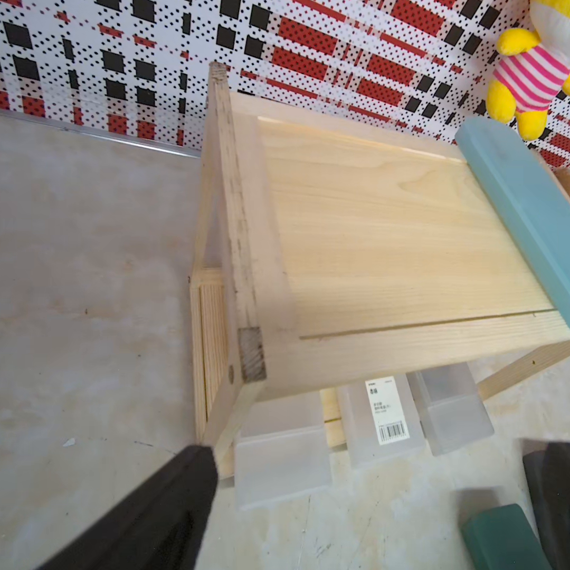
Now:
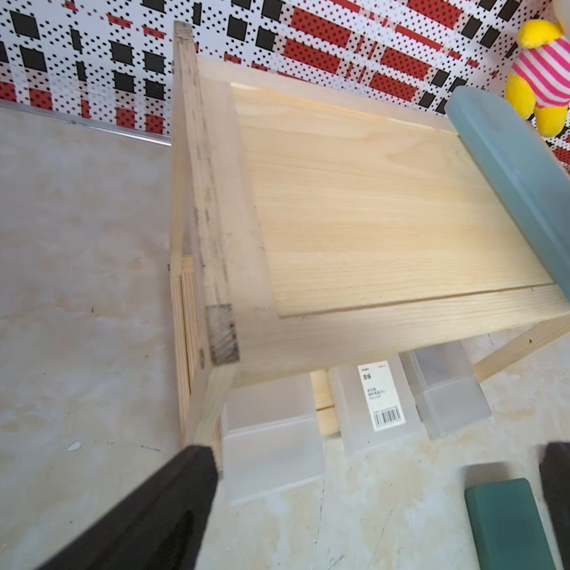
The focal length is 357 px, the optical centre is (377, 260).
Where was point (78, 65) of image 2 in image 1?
[70, 74]
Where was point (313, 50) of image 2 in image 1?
[300, 57]
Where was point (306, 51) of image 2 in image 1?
[294, 59]
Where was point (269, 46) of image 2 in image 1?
[258, 54]
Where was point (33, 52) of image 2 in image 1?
[26, 61]
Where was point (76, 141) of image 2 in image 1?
[69, 147]
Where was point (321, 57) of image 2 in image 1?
[308, 64]
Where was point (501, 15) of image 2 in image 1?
[482, 22]
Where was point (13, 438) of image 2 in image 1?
[10, 435]
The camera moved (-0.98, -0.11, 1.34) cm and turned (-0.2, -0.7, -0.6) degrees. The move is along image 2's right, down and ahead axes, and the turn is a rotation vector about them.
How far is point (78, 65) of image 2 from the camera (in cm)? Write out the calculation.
Match in image 1: (70, 74)
Lens distortion: small, but non-square pixels can throw off triangulation
Depth by eye ≈ 39.3 cm
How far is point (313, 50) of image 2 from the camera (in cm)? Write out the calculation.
Match in image 1: (300, 57)
Lens distortion: small, but non-square pixels can throw off triangulation
Depth by eye ≈ 43.0 cm
